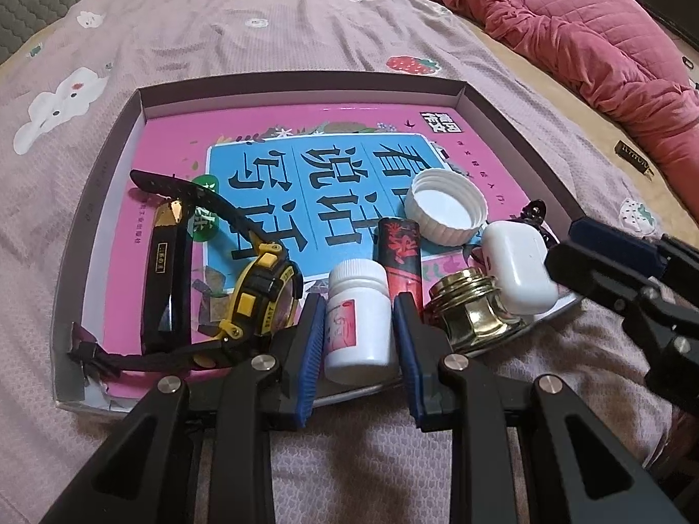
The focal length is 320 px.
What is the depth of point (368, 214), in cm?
18.2
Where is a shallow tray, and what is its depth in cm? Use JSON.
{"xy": [510, 134], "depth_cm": 24.0}
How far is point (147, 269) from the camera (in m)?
0.110
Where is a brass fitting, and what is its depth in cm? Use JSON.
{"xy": [468, 309], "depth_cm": 11.8}
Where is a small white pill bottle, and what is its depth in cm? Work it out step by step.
Position in the image: (358, 314)
Opposite edges: (325, 323), (392, 323)
Size in the image = 392 − 325 = 67 px
Real size ≈ 2.3 cm
Distance from the camera = focal length × real size / size in the image = 320 × 2.3 / 67 = 11.0 cm
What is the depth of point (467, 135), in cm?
26.3
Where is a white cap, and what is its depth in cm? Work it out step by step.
Position in the image: (445, 206)
Opposite edges: (414, 176), (474, 236)
Size in the image = √((474 − 414)² + (236 − 176)²) = 85 px
Real size ≈ 5.0 cm
Distance from the camera = focal length × real size / size in the image = 320 × 5.0 / 85 = 18.8 cm
